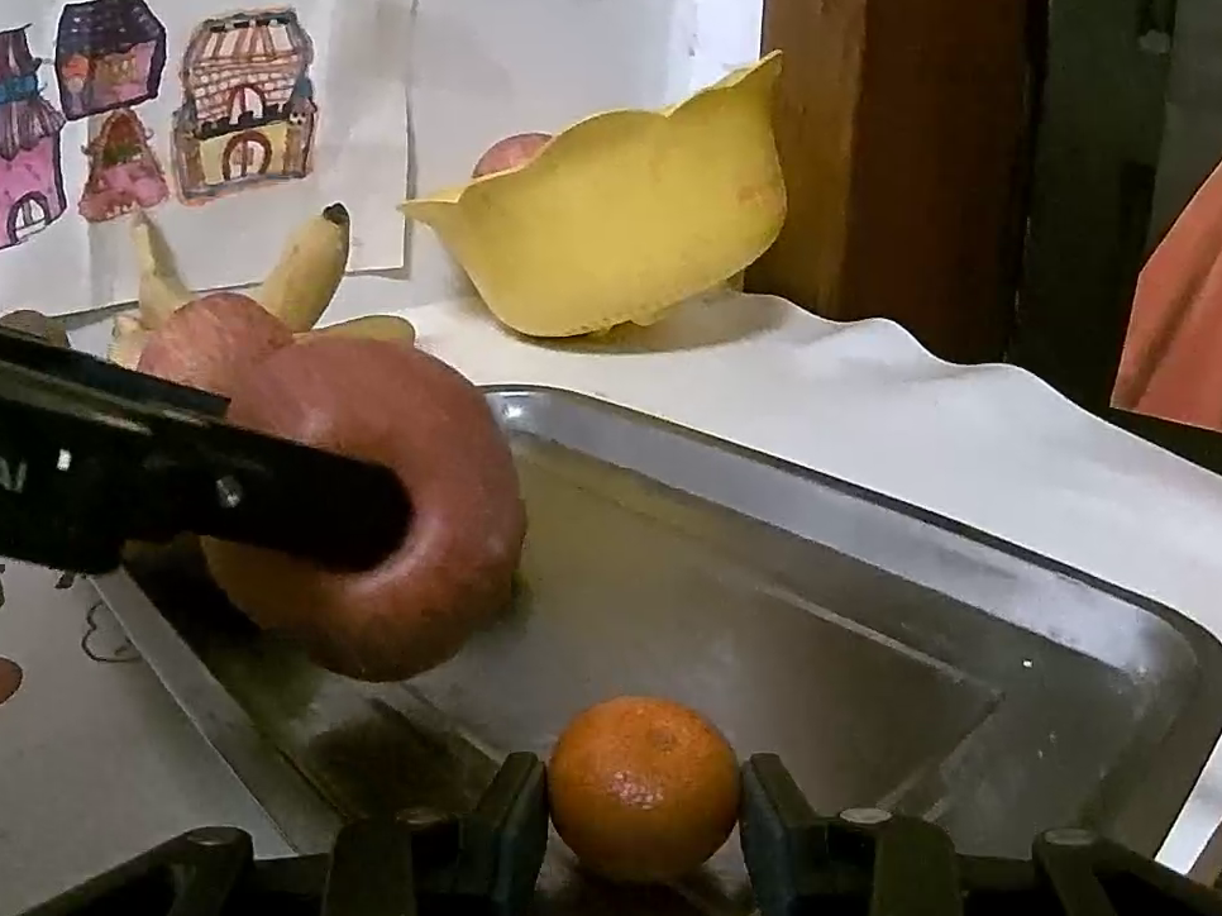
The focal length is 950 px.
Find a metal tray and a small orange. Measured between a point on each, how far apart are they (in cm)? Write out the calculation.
Metal tray: at (917, 663), depth ≈ 23.6 cm
Small orange: at (643, 777), depth ≈ 13.6 cm
Difference across the image ≈ 7.1 cm
Depth difference = 23.6 - 13.6 = 10.0 cm
Total distance = √(difference across the image² + depth difference²) = √(7.1² + 10.0²) = 12.3 cm
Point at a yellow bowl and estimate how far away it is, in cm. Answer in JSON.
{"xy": [635, 213], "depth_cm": 40.9}
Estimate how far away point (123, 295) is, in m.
0.43
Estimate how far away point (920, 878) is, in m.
0.08
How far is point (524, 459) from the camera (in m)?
0.35
